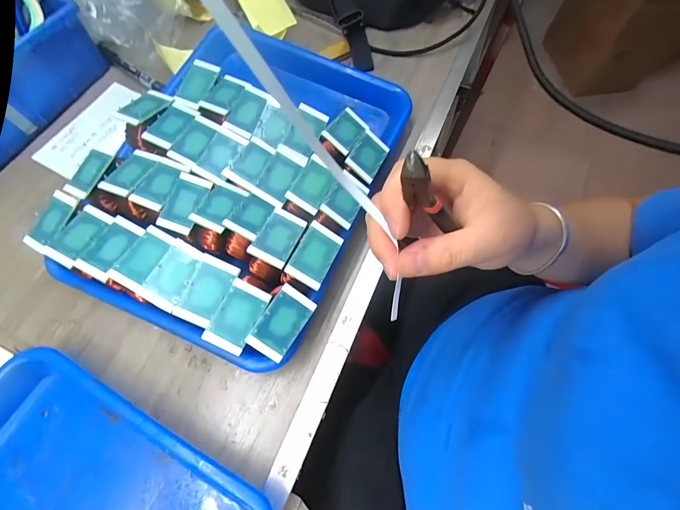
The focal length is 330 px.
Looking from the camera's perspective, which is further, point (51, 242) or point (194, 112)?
point (194, 112)

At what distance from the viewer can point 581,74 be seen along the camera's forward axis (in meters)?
1.32

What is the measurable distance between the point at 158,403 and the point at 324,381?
139 millimetres

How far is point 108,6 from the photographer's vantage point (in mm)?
387

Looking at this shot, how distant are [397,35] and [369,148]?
260 millimetres

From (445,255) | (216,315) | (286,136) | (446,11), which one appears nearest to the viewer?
(445,255)

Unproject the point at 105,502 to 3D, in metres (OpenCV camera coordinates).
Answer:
(-0.172, 0.182, 0.242)

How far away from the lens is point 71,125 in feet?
1.23

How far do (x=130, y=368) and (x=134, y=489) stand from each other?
0.09 metres

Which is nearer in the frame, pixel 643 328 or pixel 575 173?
pixel 643 328

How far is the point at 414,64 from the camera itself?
0.43m

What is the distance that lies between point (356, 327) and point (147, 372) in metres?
0.18

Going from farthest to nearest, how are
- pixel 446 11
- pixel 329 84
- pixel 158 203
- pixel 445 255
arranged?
pixel 446 11 → pixel 329 84 → pixel 158 203 → pixel 445 255

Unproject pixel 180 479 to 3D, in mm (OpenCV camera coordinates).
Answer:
(-119, 168, 247)

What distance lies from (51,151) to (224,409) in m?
0.34

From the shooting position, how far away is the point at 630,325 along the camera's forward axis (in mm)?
186

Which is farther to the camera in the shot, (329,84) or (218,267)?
(329,84)

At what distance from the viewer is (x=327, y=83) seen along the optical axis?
38.8 cm

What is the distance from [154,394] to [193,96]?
10.78 inches

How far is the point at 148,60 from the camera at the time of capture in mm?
420

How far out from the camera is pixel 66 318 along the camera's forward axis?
0.977 ft

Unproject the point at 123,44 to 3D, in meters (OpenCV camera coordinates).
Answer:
(-0.258, -0.251, 0.392)

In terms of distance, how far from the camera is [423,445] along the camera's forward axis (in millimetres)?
303
